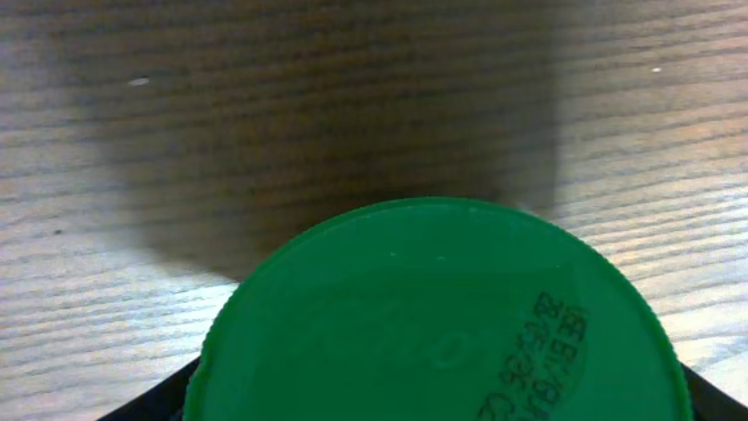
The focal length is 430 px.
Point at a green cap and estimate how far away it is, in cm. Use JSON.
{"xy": [435, 312], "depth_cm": 5.9}
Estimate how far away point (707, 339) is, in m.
0.152
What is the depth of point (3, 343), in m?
0.095
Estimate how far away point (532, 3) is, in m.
0.086
